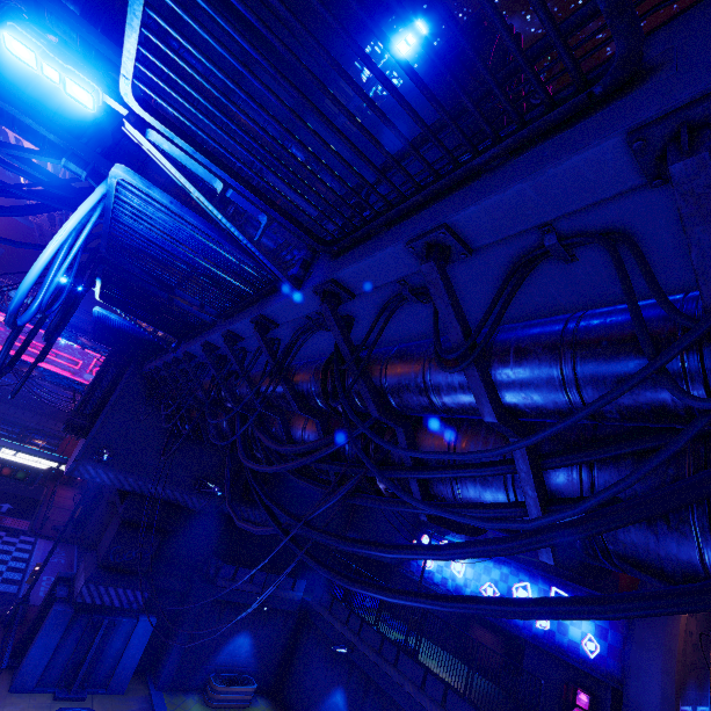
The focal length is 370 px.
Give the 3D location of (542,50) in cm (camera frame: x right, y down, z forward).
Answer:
(157, -257, 309)

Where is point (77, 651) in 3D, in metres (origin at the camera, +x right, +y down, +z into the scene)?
(-11.01, 11.69, 14.82)

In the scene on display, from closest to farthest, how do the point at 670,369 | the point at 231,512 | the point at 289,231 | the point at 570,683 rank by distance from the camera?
the point at 670,369 < the point at 289,231 < the point at 231,512 < the point at 570,683

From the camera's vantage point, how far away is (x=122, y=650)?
1574 centimetres

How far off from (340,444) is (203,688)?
19748mm

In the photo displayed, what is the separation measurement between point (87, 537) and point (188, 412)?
85.4 ft

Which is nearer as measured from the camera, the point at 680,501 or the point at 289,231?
the point at 680,501

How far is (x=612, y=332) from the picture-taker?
244 cm

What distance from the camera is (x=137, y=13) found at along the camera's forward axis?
7.63ft

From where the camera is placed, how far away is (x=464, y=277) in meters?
3.29

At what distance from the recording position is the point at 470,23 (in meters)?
7.17

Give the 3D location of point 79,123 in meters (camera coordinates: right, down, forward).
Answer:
(-5.16, -4.34, 6.90)

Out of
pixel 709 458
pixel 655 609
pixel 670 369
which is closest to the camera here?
pixel 670 369

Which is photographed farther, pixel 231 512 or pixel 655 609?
pixel 231 512

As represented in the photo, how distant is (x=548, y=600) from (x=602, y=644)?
18.7 metres

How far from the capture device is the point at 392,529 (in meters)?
24.4

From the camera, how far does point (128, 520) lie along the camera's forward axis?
55.0ft

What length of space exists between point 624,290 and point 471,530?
3.98m

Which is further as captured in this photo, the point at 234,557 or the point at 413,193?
the point at 234,557

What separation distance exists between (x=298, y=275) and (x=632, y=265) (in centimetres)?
320

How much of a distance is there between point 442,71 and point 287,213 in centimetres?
205

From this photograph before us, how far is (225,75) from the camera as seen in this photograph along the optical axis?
8.38 ft

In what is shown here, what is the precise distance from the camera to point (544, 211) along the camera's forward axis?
7.61ft
